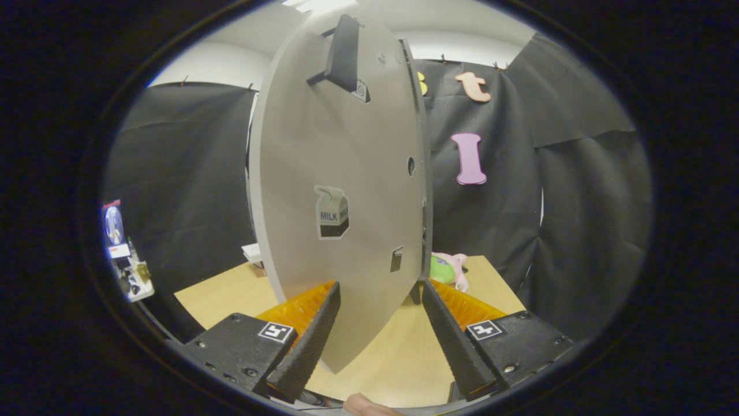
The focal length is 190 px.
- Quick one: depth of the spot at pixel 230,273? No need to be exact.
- About 59 centimeters
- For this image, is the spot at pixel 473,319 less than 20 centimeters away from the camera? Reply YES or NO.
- YES
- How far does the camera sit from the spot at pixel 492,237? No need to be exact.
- About 85 centimeters
